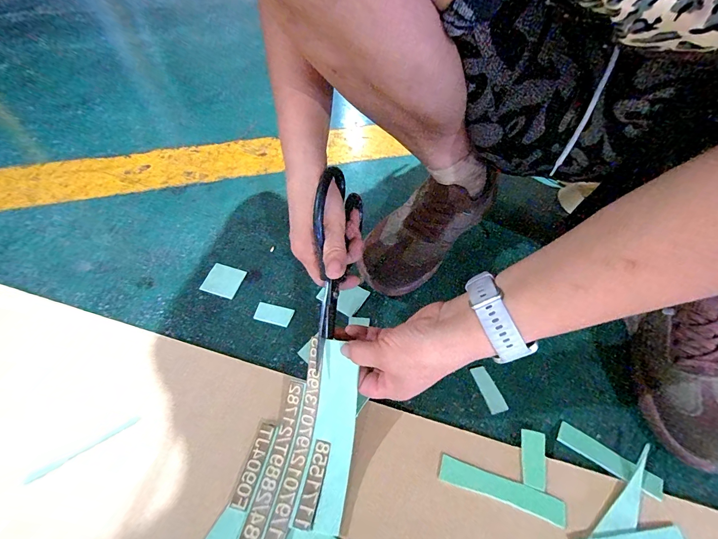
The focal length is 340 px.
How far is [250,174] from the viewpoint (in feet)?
1.904

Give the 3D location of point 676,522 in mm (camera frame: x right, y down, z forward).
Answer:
(273, 217, 292)

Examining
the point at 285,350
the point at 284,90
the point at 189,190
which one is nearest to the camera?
the point at 284,90

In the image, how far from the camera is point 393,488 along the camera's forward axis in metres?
0.308

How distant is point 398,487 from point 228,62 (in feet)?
3.505

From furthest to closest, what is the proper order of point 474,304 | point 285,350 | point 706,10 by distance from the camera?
point 285,350, point 474,304, point 706,10

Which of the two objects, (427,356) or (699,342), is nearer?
(427,356)

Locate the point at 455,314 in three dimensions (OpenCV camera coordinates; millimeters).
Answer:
(74, 35, 261)

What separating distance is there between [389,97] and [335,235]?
118 mm

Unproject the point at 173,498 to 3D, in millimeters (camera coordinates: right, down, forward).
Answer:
(-162, 200, 304)

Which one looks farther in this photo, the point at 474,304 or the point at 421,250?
the point at 421,250

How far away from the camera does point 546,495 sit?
30.2 cm

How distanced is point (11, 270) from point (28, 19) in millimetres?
1126

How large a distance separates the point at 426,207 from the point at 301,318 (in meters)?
0.214

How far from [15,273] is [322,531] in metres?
0.493

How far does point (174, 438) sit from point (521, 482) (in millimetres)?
325

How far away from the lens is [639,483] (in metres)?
0.304

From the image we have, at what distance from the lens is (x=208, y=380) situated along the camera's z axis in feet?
1.201

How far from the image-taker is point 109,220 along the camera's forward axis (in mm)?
508

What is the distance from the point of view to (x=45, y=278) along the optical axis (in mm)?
450

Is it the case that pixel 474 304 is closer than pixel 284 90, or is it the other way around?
pixel 474 304

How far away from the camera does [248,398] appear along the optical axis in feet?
1.164

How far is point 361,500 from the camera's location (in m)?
0.302
